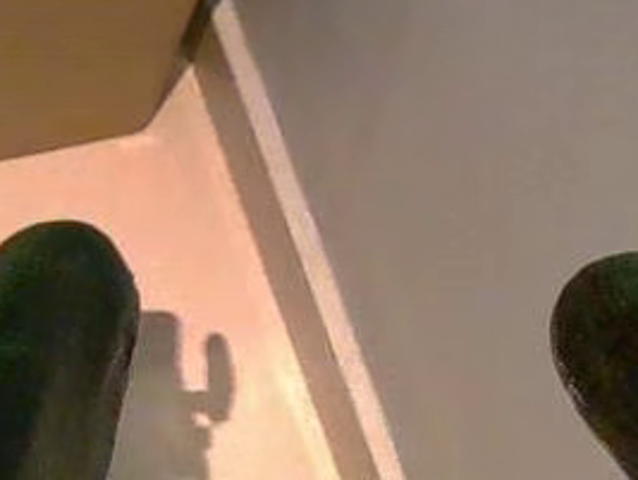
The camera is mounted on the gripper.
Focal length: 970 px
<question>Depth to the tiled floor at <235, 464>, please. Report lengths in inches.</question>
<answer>~29.5 inches</answer>
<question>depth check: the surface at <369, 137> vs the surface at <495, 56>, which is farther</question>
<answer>the surface at <369, 137></answer>
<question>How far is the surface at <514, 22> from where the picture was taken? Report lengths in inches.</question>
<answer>~18.7 inches</answer>
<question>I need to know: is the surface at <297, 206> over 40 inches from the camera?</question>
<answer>no</answer>
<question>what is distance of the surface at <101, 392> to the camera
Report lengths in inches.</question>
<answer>~3.4 inches</answer>
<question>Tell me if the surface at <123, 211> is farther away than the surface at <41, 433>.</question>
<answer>yes</answer>
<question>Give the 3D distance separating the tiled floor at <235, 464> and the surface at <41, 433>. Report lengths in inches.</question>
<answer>~27.5 inches</answer>
